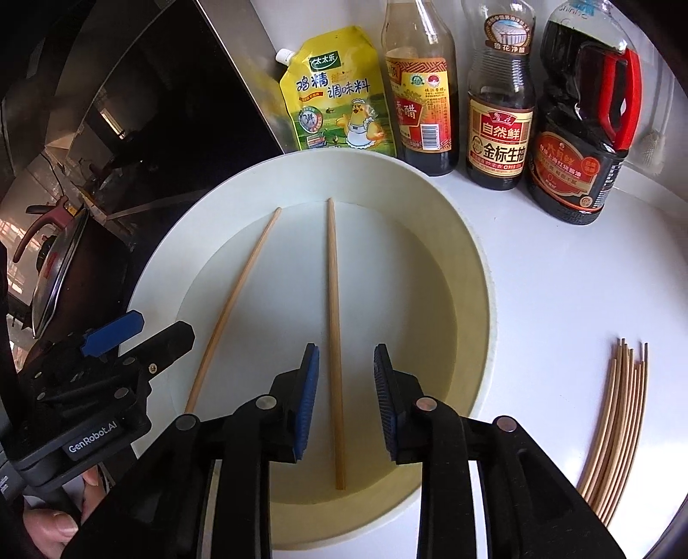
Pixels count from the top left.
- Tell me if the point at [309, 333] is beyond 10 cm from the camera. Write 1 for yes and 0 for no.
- 1
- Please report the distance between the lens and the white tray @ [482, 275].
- 11.7 cm
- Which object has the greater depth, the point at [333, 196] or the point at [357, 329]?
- the point at [333, 196]
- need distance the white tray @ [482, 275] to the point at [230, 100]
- 29.8 cm
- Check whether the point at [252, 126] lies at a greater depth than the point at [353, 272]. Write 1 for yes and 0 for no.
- 1
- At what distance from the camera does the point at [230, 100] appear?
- 21.4 cm
